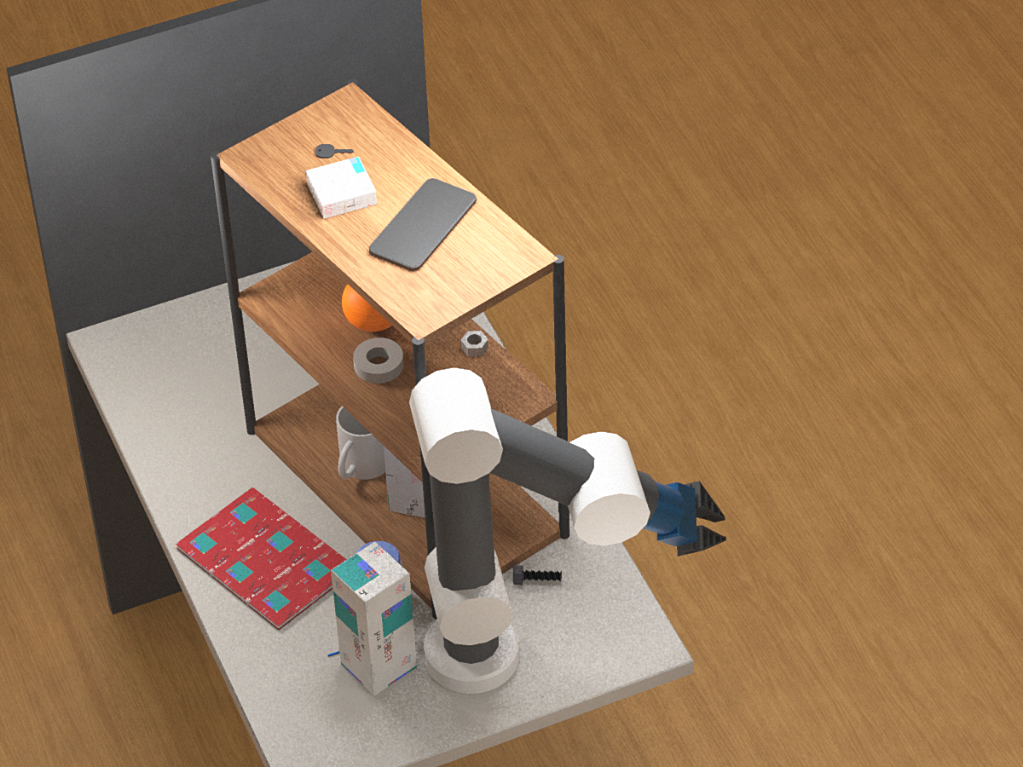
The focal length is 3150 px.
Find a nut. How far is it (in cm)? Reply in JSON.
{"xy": [474, 338], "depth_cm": 429.9}
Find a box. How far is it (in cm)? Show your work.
Pixel: (374, 618)
Endpoints: (337, 622), (411, 614)
Size in pixels = √((411 - 337)² + (622 - 614)²) = 74 px
Actual size ≈ 10.1 cm
Distance = focal length × actual size / size in pixels = 3150 × 10.1 / 74 = 429.9 cm
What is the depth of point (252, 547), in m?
4.42
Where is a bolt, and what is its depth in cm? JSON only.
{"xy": [534, 575], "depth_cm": 436.4}
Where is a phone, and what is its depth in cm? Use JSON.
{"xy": [422, 224], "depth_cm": 407.3}
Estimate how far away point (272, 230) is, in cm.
475.9
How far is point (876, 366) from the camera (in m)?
5.55
